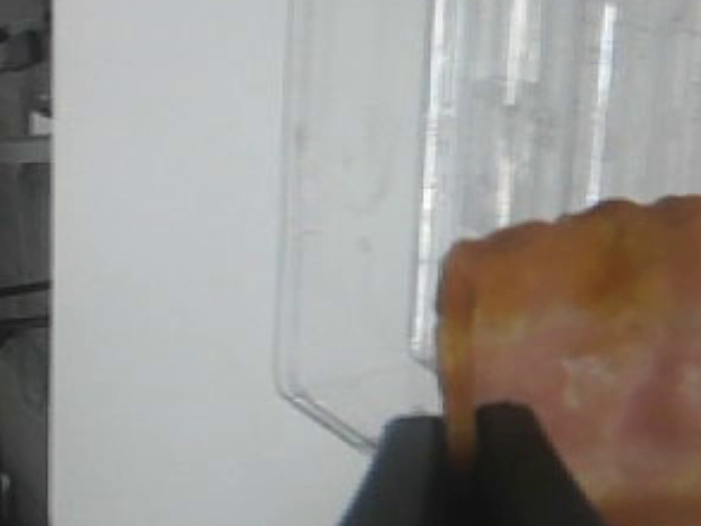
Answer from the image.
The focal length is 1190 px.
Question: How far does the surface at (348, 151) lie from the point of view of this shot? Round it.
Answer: It's about 16 in away.

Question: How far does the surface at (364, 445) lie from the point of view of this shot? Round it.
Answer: It's about 14 in away.

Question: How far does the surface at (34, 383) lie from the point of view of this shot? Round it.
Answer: It's about 115 in away.

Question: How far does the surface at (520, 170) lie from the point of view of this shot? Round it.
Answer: It's about 14 in away.

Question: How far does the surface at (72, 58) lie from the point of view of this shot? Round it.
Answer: It's about 26 in away.

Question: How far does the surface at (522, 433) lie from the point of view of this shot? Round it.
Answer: It's about 4 in away.

